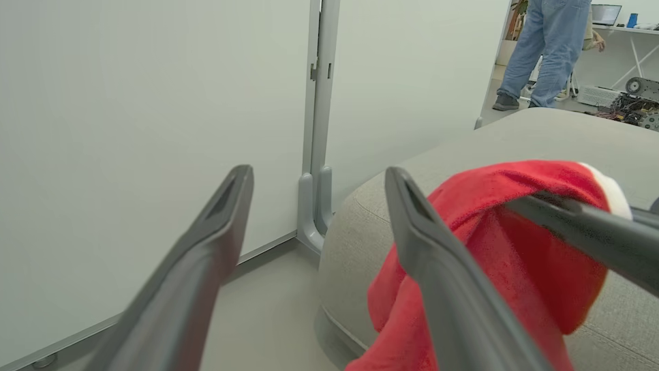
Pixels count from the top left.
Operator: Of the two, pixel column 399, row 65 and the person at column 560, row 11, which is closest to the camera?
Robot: Pretty sure it's pixel column 399, row 65.
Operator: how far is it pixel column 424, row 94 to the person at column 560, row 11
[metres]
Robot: About 1.523 metres, straight-line.
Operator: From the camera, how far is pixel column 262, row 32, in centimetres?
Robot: Around 57.7 centimetres.
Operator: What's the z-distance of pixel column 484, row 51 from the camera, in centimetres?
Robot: Looks like 124.4 centimetres.
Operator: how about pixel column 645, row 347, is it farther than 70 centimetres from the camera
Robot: No.
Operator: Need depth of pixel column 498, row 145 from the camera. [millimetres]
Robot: Maybe 700 millimetres.
